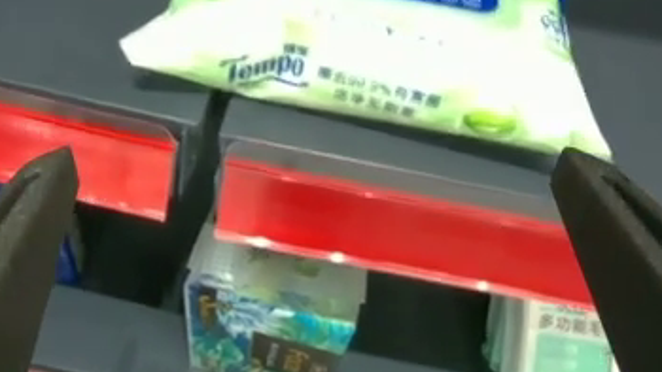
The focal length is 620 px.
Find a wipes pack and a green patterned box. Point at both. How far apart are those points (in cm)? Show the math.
Wipes pack: at (348, 12), depth ≈ 24.8 cm
Green patterned box: at (273, 303), depth ≈ 45.9 cm
Offset in the image plane ≈ 15.9 cm
Depth offset = 45.9 − 24.8 = 21.1 cm
Total distance = √(offset in the image plane² + depth offset²) = √(15.9² + 21.1²) = 26.4 cm
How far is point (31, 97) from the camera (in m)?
0.274
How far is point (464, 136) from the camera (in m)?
0.282
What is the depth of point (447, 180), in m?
0.270
